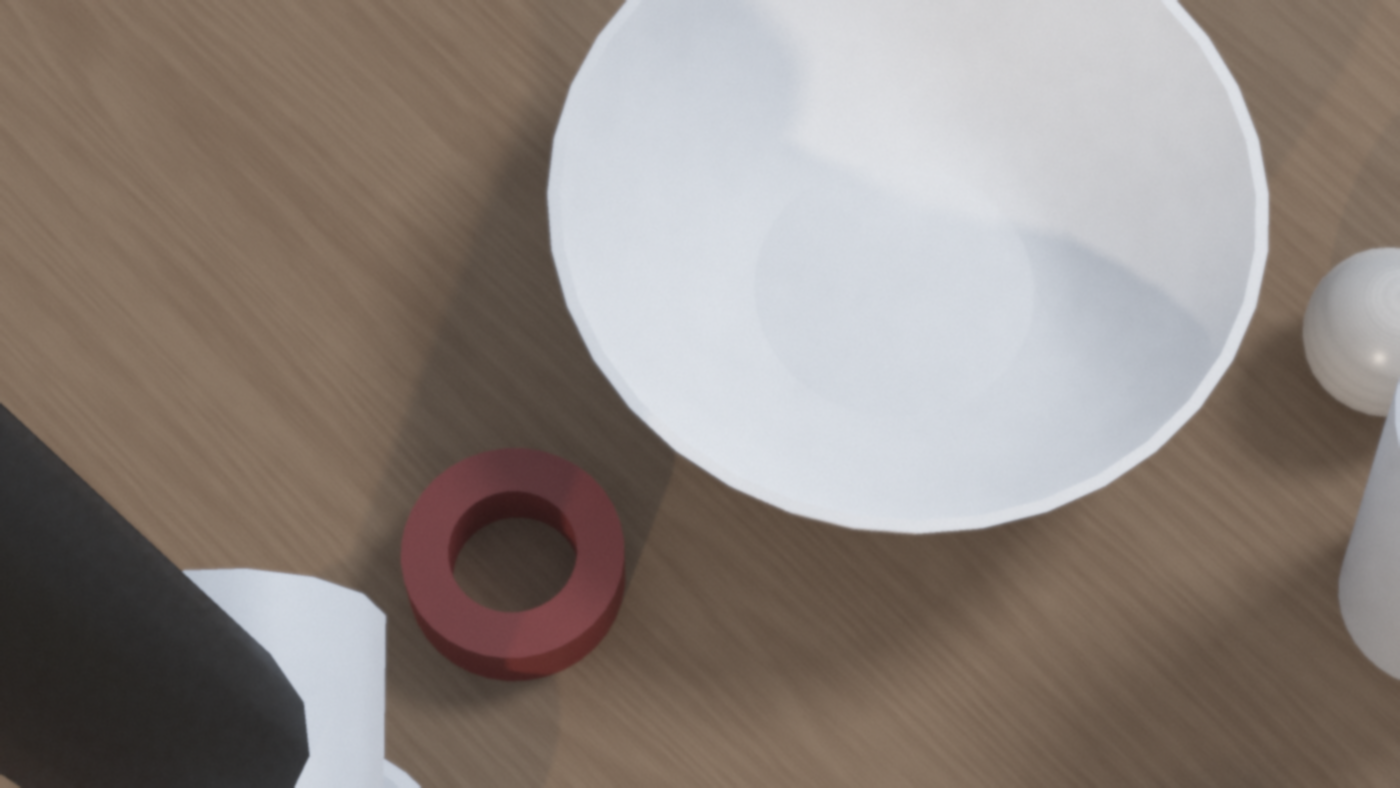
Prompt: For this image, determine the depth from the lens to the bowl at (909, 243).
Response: 0.800 meters

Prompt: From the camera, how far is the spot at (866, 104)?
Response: 0.810 meters

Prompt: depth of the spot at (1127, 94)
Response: 0.786 meters

